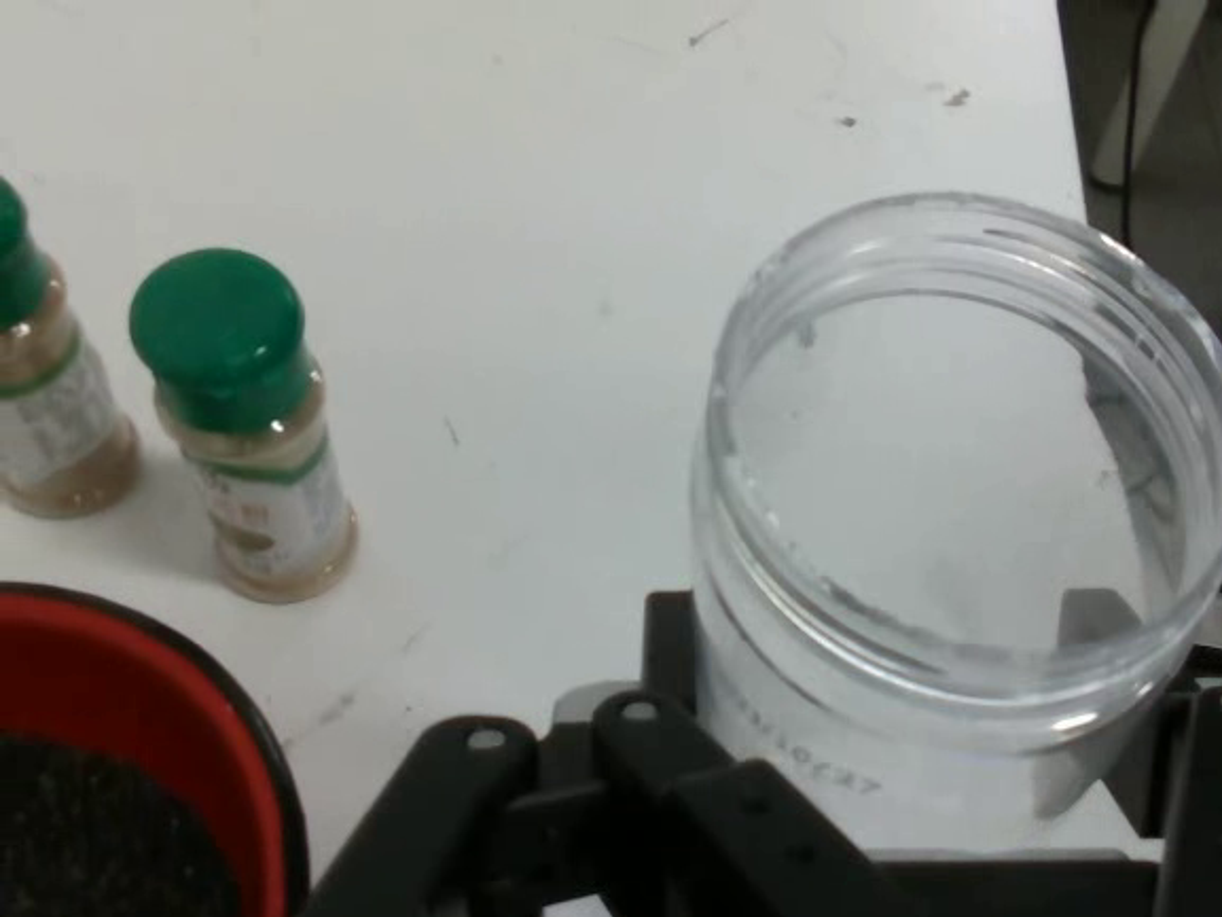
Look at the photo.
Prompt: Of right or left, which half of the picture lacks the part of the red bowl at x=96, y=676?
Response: right

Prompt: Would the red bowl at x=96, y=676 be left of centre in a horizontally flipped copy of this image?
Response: no

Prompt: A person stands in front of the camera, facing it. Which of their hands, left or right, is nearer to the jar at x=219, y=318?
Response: right

